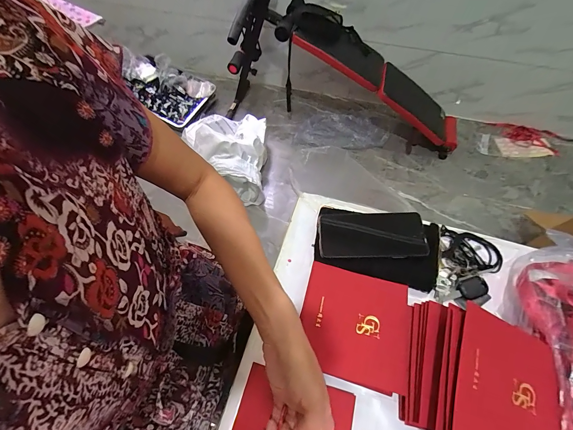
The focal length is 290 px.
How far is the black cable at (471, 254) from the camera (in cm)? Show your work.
Edge pixels: (442, 250), (501, 265)
Actual span ≈ 10.2 cm
Span in the image = sqrt((501 - 442)^2 + (265 - 250)^2) = 61 px
Depth = focal length * actual span / span in the image = 290 * 10.2 / 61 = 48.5 cm
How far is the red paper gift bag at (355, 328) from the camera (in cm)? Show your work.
Edge pixels: (314, 261), (405, 394)
Actual span ≈ 22.2 cm
Span in the image = sqrt((405 - 314)^2 + (394 - 261)^2) = 161 px
Depth = focal length * actual span / span in the image = 290 * 22.2 / 161 = 40.0 cm
